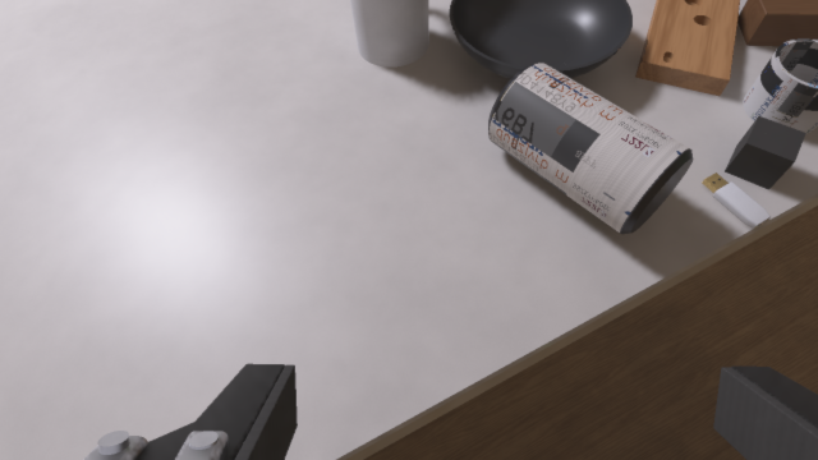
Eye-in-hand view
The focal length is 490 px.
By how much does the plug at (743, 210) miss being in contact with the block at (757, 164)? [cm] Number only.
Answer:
1.1
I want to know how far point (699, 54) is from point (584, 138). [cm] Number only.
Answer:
18.7
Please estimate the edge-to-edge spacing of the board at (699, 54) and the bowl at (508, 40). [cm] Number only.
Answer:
2.4
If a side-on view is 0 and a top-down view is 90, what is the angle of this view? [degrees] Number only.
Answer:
57
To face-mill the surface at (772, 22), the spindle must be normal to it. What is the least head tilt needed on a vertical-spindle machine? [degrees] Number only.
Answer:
90
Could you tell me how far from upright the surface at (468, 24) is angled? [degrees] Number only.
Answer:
45
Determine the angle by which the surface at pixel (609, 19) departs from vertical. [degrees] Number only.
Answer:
37
